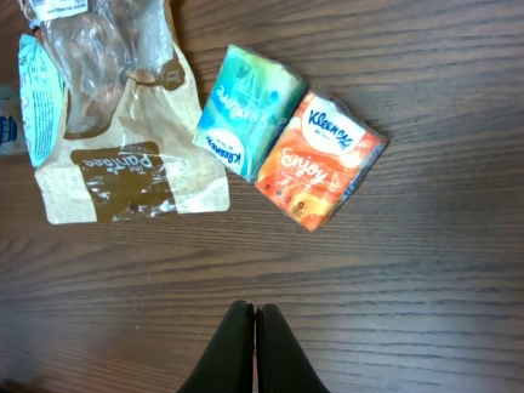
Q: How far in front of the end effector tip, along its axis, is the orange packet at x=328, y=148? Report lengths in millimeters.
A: About 145 millimeters
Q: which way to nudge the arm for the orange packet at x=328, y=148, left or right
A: Right
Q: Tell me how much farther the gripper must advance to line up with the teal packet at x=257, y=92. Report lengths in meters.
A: About 0.173 meters
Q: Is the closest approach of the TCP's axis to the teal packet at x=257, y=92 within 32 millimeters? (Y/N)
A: Y
